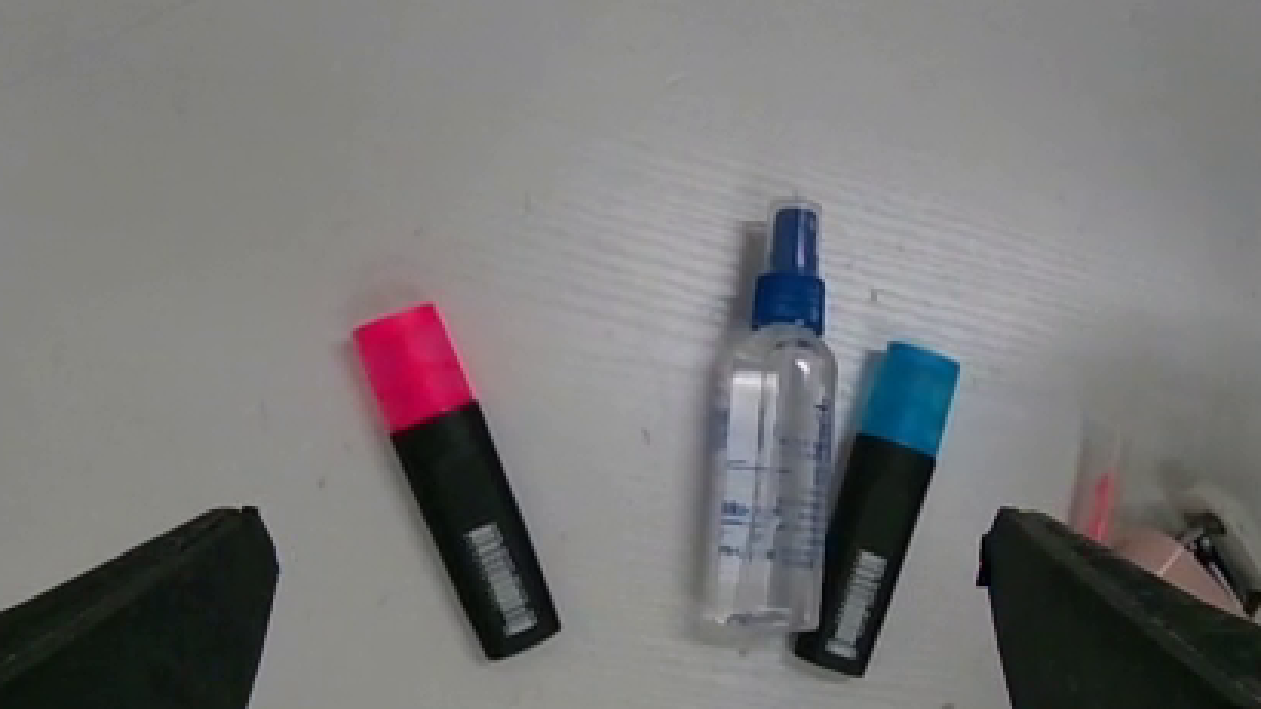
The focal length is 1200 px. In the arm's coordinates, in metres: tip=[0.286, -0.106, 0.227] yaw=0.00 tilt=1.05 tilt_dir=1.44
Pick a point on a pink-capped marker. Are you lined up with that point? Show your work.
Pink-capped marker: pixel (415, 379)
Spot straight below the gripper: (499, 560)
Offset right in the image ~ -0.024 m
Offset up in the image ~ 0.052 m
Image right, in the arm's axes = (cos(yaw), sin(yaw)) = (cos(0.00), sin(0.00)) = (1.000, 0.000)
Image up, in the arm's axes = (-sin(yaw), cos(yaw)) = (0.000, 1.000)
Move = offset right * image right + offset up * image up = -0.024 * (1.000, 0.000) + 0.052 * (0.000, 1.000) = (-0.024, 0.052) m
New position = tip + move = (0.286, -0.106) + (-0.024, 0.052) = (0.262, -0.054) m
Length of the move = sqrt((-0.024)**2 + 0.052**2) = 0.057 m
Lined up (within 0.02 m)? 0.057 >= 0.02, so no
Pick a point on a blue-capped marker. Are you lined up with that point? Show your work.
Blue-capped marker: pixel (900, 431)
Spot straight below the gripper: (499, 560)
Offset right in the image ~ 0.125 m
Offset up in the image ~ 0.040 m
Image right, in the arm's axes = (cos(yaw), sin(yaw)) = (cos(0.00), sin(0.00)) = (1.000, 0.000)
Image up, in the arm's axes = (-sin(yaw), cos(yaw)) = (0.000, 1.000)
Move = offset right * image right + offset up * image up = 0.125 * (1.000, 0.000) + 0.040 * (0.000, 1.000) = (0.125, 0.040) m
New position = tip + move = (0.286, -0.106) + (0.125, 0.040) = (0.411, -0.066) m
Length of the move = sqrt(0.125**2 + 0.040**2) = 0.131 m
Lined up (within 0.02 m)? 0.131 >= 0.02, so no
